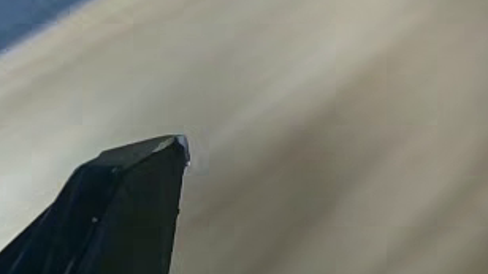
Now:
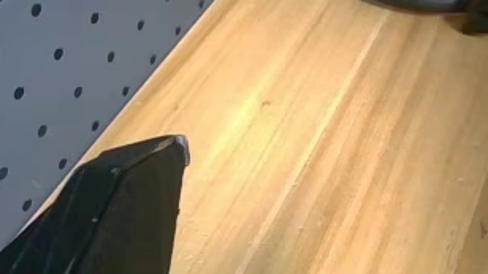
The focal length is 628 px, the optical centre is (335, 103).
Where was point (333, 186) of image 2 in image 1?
[389, 48]
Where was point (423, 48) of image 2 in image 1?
out of view
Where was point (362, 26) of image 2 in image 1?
out of view
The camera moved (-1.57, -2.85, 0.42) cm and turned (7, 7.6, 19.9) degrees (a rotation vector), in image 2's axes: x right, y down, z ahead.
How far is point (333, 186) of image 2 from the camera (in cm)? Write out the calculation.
In image 1: (389, 48)
Lens distortion: small
With the camera's turn undone = (389, 48) rotated by (-7, -7.6, -19.9) degrees = (298, 123)
Shift in y = 123 - 186 = -63 px
Pixels from centre = 123 - 103 = 20 px
Depth = (focal length · move down - pixels from centre · move ahead) / shift = (628 · (-2.85) - 20 · 0.42) / (-63) = (-1789.8 - 8.4) / (-63) = -1798.2 / (-63) = 28.5 cm
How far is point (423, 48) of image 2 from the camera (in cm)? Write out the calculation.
In image 1: out of view, so can't triangulate
Estimated depth ≈ 33.7 cm
